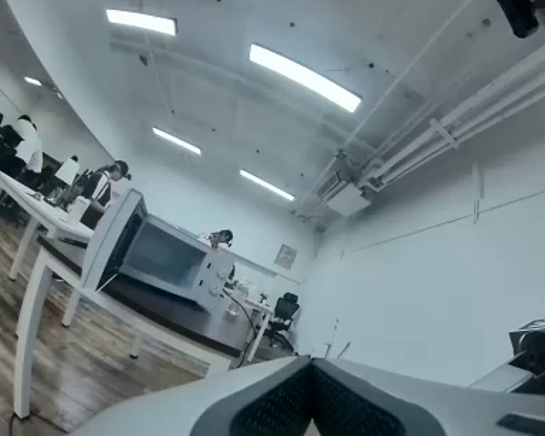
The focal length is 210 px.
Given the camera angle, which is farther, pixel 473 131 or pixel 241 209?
pixel 241 209

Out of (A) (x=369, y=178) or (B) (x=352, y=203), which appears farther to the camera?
(B) (x=352, y=203)

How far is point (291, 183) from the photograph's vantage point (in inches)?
186.76

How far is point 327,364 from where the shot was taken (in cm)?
8.3

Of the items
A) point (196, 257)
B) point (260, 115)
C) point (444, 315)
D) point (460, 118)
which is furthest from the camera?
point (260, 115)

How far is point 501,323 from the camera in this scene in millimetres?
759

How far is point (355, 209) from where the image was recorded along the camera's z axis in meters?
3.643

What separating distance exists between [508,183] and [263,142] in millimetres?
3704

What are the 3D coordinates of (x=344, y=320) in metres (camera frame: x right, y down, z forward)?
(0.939, 1.377, 2.558)

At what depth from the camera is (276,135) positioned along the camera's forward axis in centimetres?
372.5

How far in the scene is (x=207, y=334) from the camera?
21.39 inches

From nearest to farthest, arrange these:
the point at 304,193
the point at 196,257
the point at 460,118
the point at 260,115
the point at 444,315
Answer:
the point at 196,257, the point at 444,315, the point at 460,118, the point at 260,115, the point at 304,193

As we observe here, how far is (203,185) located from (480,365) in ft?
18.269

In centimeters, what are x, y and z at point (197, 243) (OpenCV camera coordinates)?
(-30.9, 10.0, 88.1)

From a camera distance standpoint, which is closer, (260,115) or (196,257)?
(196,257)

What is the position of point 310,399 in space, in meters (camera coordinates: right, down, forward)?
(0.015, 0.088, 0.081)

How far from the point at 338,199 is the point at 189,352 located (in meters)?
3.476

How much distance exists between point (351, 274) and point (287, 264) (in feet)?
7.273

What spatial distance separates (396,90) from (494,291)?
2393 millimetres

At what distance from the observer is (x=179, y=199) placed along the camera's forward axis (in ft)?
16.260

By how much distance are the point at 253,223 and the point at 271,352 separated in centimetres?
291.2

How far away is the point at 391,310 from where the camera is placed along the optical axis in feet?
6.030

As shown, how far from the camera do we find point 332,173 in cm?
356.7
